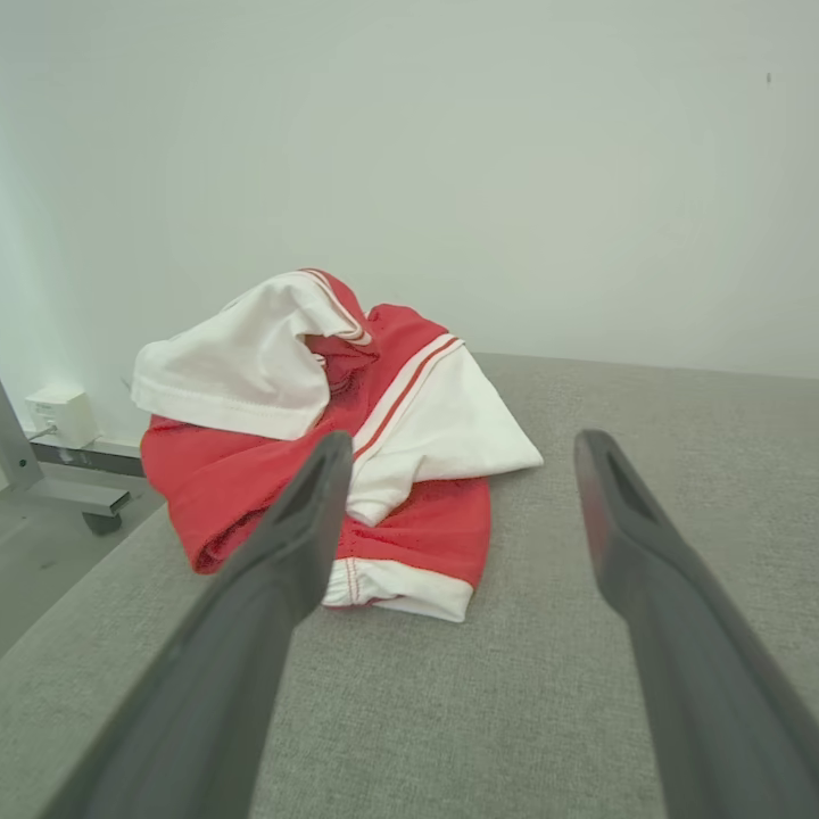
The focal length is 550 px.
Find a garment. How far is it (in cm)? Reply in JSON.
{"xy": [297, 367], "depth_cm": 29.8}
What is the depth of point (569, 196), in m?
0.604
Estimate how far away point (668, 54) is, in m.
0.527
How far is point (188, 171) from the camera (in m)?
0.695
